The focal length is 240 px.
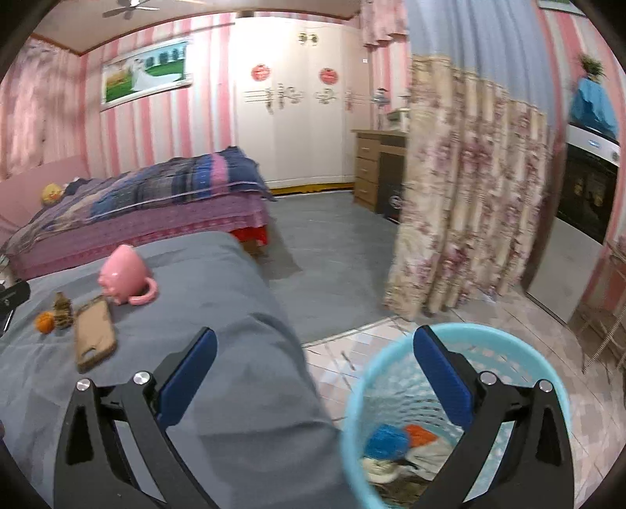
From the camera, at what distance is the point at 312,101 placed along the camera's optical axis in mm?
2244

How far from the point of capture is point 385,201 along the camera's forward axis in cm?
197.5

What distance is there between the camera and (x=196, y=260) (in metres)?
0.382

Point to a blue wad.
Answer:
(385, 440)

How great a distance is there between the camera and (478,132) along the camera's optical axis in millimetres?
563

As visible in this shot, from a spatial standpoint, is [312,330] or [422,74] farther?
[312,330]

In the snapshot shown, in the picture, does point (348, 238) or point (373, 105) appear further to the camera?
point (373, 105)

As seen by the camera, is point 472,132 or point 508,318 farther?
point 508,318

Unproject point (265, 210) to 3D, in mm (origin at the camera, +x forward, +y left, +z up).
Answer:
(1187, 245, 235)

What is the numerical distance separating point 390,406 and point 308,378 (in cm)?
12.8

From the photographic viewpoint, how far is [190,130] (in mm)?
2429

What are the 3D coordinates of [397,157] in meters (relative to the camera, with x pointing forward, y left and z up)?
(1.722, -0.668, 0.790)

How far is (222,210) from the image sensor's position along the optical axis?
113.3 cm

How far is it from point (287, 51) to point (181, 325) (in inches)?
110.40

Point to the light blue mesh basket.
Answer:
(352, 430)

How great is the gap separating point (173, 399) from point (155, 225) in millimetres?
1256

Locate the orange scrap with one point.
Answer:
[45, 321]

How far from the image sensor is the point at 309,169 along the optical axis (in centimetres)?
260.9

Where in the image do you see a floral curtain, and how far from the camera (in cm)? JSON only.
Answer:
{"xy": [469, 195], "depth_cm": 66.7}

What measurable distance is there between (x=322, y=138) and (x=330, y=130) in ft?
0.454

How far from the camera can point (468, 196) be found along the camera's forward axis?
26.14 inches
